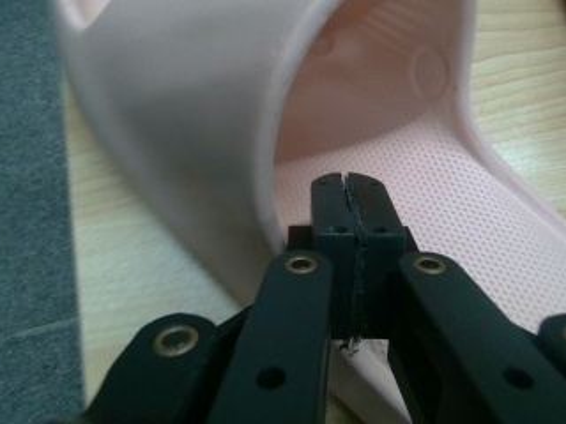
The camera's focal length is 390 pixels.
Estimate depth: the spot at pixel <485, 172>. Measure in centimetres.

roughly 15.1 centimetres

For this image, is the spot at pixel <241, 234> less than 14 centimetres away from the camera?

yes

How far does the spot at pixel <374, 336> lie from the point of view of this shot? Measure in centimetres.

roughly 8.4 centimetres

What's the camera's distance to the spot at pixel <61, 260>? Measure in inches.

roughly 30.4 inches

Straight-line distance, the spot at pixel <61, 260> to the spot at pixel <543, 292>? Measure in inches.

roughly 32.7 inches

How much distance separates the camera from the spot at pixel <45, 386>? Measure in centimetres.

roughly 69.7 centimetres

